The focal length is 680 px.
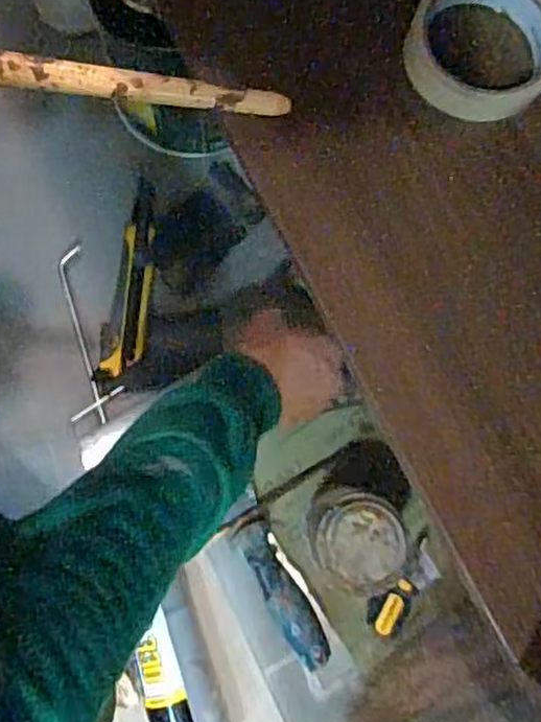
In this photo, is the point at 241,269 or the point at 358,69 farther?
the point at 241,269

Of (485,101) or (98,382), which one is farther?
(98,382)

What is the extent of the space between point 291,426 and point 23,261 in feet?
0.982

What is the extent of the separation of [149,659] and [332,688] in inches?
6.39

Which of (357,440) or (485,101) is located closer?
(485,101)

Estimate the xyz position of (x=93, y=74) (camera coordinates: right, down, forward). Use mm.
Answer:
(-49, -80, 177)

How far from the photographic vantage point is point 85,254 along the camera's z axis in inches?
25.09

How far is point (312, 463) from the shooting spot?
64.7cm

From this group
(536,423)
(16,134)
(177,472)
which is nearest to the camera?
(177,472)

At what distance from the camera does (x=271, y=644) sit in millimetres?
618

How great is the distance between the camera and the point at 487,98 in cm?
41.8

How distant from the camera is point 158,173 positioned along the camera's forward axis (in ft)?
2.139

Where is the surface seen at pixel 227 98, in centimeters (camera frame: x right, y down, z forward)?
(-1.2, -7.2, 17.8)

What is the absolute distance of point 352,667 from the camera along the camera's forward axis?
638 millimetres

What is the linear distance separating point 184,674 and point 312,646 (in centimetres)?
10.8

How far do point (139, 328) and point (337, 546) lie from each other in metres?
0.257

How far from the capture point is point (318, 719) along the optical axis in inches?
24.62

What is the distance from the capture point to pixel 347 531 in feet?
1.842

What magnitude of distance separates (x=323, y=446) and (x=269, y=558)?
0.107m

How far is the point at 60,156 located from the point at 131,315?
0.566 feet

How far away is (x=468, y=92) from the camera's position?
41.9 cm

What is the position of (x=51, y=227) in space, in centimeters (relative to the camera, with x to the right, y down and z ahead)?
(-21.3, -13.0, 63.7)

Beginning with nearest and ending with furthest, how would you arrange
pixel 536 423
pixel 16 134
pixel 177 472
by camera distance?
pixel 177 472, pixel 536 423, pixel 16 134
